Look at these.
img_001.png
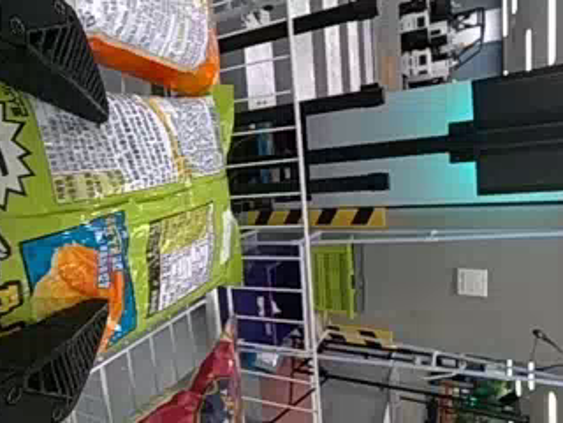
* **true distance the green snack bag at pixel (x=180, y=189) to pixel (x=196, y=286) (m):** 0.070
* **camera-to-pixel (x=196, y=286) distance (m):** 0.250
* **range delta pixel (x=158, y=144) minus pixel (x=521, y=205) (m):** -1.528
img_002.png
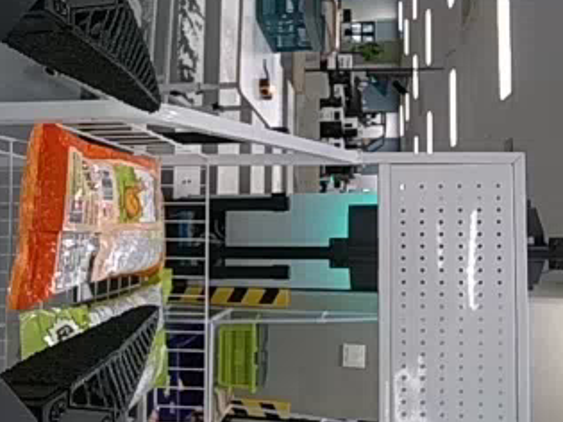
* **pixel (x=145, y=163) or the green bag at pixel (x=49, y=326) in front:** green bag at pixel (x=49, y=326)
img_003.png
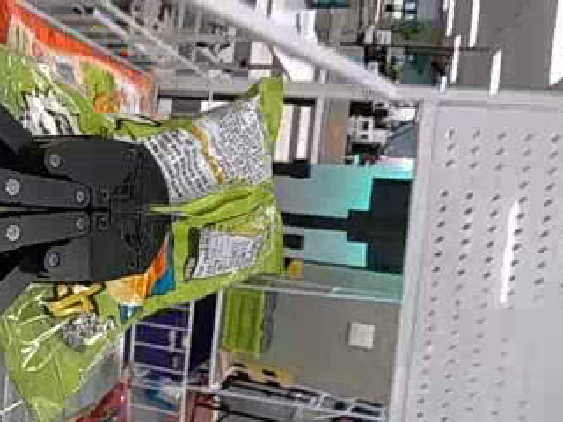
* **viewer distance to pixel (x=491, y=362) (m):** 0.388
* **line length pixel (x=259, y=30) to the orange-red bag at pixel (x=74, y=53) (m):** 0.163
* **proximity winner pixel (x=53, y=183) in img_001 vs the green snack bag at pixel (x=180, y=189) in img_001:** pixel (x=53, y=183) in img_001
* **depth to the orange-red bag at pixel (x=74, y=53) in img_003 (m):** 0.324
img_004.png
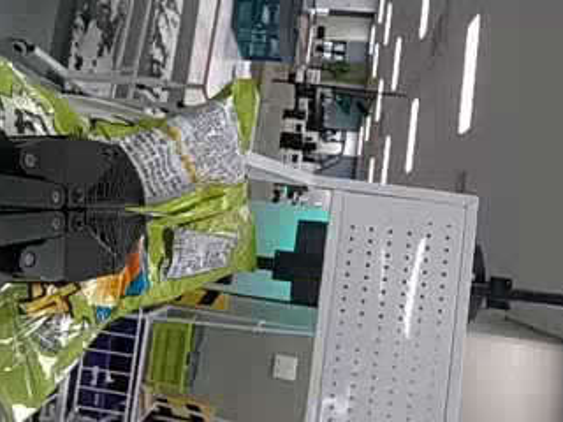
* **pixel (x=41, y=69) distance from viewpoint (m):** 1.585
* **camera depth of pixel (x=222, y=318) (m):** 2.201
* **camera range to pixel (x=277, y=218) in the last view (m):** 2.286
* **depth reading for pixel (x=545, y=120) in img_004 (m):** 2.700
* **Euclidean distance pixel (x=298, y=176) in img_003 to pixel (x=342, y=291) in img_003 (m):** 0.748
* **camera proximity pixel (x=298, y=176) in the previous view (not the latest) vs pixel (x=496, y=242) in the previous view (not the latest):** pixel (x=496, y=242) in the previous view (not the latest)
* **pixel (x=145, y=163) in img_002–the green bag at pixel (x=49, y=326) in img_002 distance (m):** 0.223
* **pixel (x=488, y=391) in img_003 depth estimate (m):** 0.389
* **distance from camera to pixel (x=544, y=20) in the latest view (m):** 2.940
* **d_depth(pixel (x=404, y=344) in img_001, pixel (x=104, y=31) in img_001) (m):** 1.793
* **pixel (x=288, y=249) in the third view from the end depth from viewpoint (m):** 1.474
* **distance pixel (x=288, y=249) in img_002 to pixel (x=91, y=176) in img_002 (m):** 1.112
